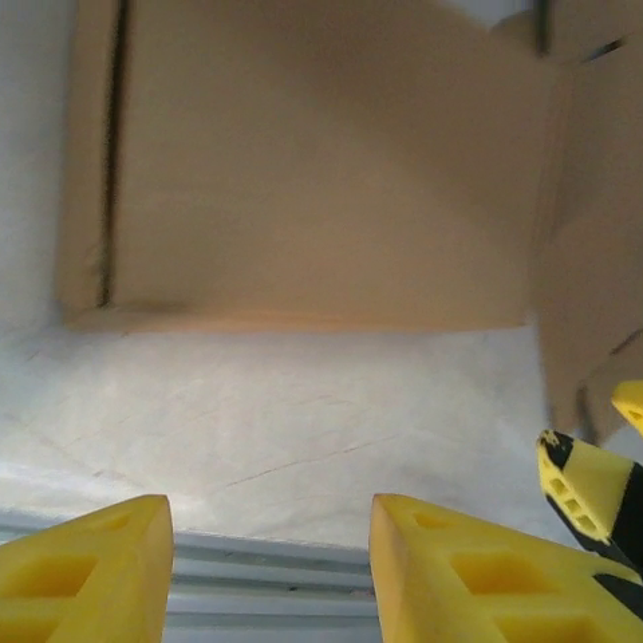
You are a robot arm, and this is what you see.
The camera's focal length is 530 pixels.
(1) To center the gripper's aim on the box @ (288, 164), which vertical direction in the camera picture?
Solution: up
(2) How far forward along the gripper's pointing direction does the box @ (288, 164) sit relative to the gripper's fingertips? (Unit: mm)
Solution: around 152 mm
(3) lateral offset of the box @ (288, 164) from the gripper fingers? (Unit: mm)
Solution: right 8 mm
